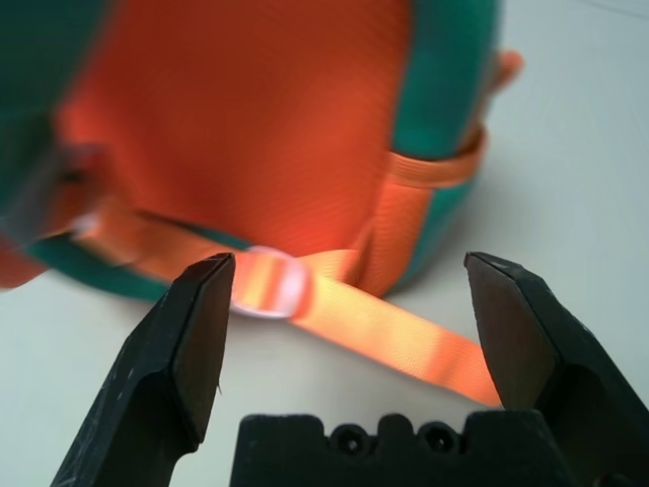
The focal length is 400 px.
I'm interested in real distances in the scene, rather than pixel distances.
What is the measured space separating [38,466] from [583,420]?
24.4cm

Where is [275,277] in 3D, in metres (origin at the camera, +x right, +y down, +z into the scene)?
(-0.022, 0.018, 0.198)

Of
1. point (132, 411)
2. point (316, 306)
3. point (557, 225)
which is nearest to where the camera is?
point (132, 411)

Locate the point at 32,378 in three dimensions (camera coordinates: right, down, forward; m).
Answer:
(-0.162, 0.077, 0.222)

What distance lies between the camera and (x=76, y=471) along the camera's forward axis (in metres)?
0.060

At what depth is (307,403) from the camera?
0.712 feet

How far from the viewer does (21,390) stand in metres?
0.219

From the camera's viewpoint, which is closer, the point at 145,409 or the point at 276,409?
the point at 145,409

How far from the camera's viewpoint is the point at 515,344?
95 millimetres

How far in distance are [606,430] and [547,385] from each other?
0.040 ft

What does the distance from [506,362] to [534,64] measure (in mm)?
335

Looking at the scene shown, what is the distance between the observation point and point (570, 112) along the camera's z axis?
1.037 ft

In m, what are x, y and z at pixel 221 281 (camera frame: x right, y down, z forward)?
(-0.027, 0.011, 0.111)

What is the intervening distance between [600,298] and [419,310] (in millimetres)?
113

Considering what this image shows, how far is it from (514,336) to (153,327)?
0.083m

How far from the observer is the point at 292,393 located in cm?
21.9

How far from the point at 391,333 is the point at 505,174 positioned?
0.171m

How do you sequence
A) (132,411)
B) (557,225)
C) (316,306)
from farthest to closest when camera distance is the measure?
(557,225) → (316,306) → (132,411)

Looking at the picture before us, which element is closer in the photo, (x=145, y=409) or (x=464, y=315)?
(x=145, y=409)

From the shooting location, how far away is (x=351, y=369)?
22.5cm

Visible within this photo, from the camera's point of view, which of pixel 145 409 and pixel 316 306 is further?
pixel 316 306

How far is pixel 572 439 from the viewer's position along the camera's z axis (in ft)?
0.257

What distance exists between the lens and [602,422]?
71 mm
